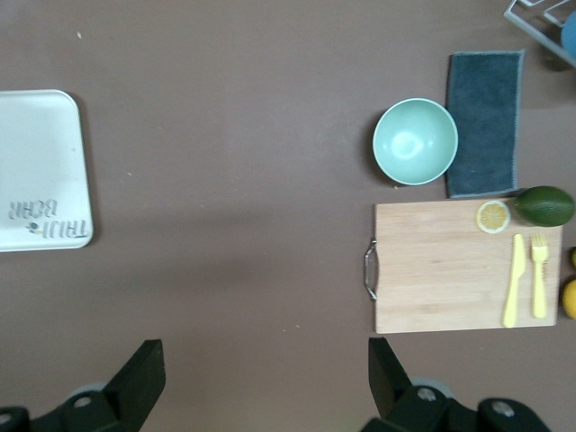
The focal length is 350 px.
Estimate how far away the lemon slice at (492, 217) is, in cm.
59.7
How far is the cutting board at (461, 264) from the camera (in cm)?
63.0
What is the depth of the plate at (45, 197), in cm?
58.5
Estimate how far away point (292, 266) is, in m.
0.621
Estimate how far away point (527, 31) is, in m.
0.572
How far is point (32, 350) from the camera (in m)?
0.634
